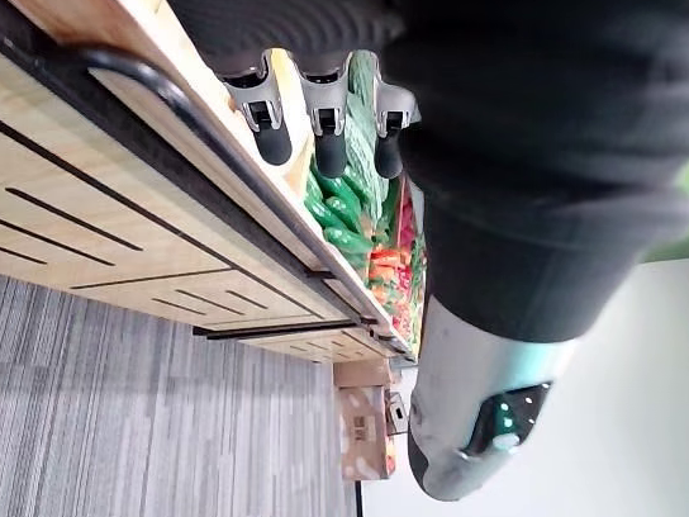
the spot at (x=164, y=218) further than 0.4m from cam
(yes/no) yes
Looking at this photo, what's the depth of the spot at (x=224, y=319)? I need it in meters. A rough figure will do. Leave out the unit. 1.09
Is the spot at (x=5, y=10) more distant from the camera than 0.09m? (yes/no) yes
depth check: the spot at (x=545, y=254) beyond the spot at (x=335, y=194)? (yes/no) no
